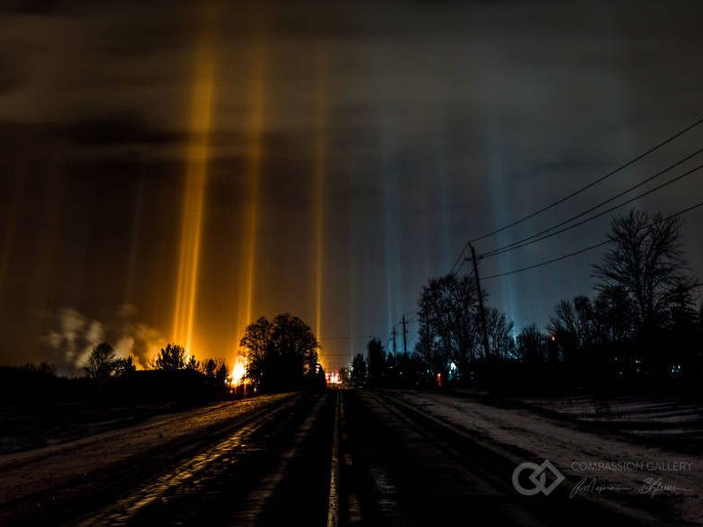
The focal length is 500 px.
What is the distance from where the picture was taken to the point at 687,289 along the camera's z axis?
37966 millimetres

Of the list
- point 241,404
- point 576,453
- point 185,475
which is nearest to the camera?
point 185,475

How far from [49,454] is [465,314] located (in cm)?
5268

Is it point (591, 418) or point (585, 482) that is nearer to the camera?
point (585, 482)

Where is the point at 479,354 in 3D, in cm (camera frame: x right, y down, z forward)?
(1625, 1171, 6381)

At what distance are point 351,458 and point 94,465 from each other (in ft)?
19.2

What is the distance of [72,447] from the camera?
15.2 meters

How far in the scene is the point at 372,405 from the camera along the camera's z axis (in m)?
30.7

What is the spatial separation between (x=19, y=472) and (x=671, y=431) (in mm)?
16989

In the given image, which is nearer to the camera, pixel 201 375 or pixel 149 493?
pixel 149 493

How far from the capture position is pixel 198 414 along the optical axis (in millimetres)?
27754

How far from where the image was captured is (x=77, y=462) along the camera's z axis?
11.7 m

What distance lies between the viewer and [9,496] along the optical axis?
822 cm

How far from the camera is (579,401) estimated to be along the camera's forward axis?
26.1m

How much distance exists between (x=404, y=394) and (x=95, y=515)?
129 feet

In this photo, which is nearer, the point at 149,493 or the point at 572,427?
the point at 149,493

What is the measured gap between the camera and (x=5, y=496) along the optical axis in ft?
27.1

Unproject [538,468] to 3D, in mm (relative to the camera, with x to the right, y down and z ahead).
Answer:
(3564, 3925, 9607)

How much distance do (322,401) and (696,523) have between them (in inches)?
1347

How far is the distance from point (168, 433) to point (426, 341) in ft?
189

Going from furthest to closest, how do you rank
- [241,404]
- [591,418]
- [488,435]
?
1. [241,404]
2. [591,418]
3. [488,435]

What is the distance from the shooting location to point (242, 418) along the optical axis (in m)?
23.2

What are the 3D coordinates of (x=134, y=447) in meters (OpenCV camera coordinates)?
(-6.28, 5.33, 14.11)
